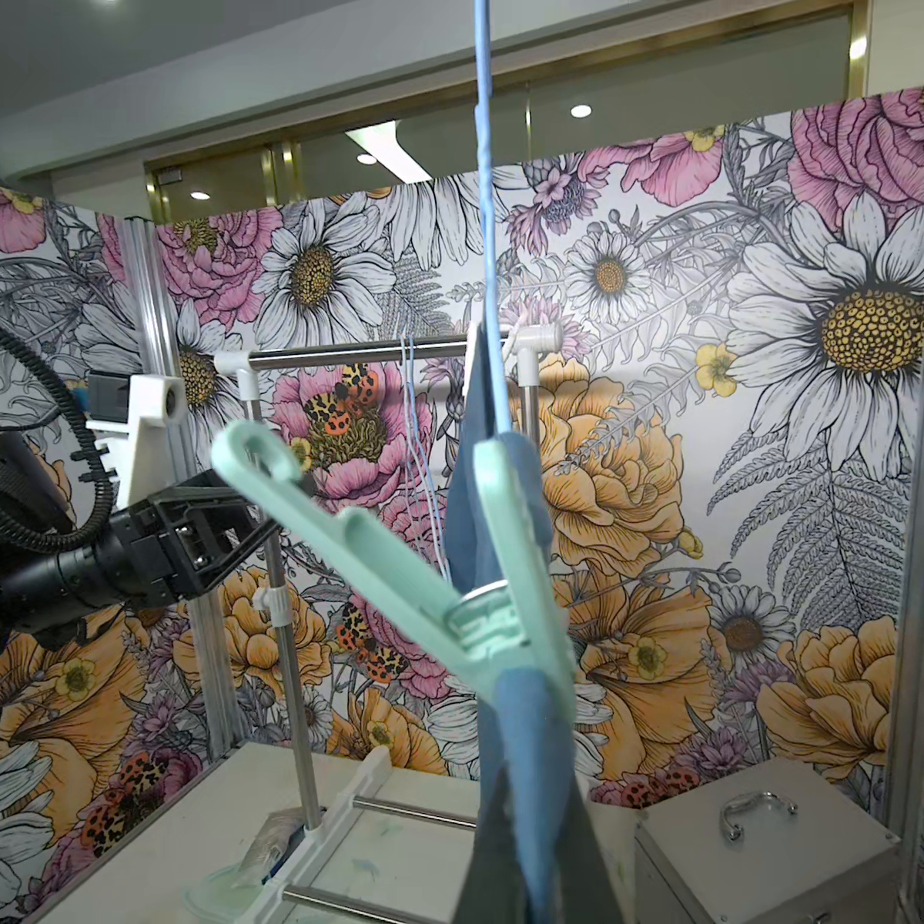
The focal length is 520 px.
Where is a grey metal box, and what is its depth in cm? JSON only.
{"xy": [809, 868], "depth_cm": 54.7}
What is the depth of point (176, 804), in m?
0.878
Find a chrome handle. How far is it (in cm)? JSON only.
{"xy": [748, 800], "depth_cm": 62.6}
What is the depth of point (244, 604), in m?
1.007
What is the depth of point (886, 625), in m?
0.704
